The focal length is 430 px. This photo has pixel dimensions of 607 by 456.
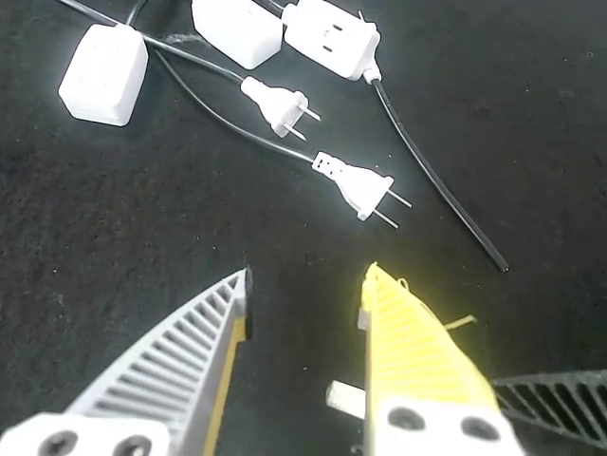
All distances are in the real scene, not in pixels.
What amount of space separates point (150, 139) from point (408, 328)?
0.559 ft

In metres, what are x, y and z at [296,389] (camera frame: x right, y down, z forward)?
(0.001, 0.069, 0.177)

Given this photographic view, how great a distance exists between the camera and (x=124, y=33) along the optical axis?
0.220 metres

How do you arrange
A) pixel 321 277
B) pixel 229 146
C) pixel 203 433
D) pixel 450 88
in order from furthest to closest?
1. pixel 450 88
2. pixel 229 146
3. pixel 321 277
4. pixel 203 433

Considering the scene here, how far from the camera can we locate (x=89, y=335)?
0.175 m

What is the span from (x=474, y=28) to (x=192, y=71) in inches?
7.42

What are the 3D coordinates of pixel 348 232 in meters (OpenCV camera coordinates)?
(0.027, 0.005, 0.211)

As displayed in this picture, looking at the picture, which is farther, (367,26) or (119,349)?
(367,26)

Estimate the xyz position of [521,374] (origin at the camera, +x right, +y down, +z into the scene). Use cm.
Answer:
(10.1, 6.8, 19.1)

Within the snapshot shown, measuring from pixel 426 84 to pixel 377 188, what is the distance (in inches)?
3.72

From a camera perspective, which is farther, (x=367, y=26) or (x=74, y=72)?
(x=367, y=26)

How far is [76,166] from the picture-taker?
0.206 metres

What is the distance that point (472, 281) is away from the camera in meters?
0.208

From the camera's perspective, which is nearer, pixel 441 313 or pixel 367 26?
pixel 441 313

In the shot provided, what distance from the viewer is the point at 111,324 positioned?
0.584 feet

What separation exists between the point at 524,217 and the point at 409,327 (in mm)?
167

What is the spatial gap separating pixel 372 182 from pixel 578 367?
125 mm

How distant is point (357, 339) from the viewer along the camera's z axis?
0.619 ft

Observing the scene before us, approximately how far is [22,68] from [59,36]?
28 mm

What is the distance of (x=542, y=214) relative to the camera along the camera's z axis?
0.754ft

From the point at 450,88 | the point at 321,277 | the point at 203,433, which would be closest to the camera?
the point at 203,433

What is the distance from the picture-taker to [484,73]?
271 mm

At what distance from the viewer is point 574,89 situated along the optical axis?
10.75 inches
